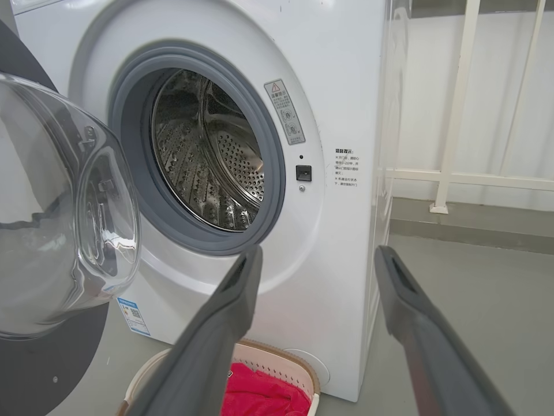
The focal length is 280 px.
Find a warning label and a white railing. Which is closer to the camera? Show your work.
Warning label: pixel (277, 93), depth: about 35.5 cm
White railing: pixel (444, 177), depth: about 107.9 cm
Compare the depths: 35.5 < 107.9
Answer: warning label
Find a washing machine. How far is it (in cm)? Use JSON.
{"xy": [242, 90], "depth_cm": 36.8}
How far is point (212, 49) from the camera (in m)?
0.361
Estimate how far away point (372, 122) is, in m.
0.315
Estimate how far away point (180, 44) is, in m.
0.375
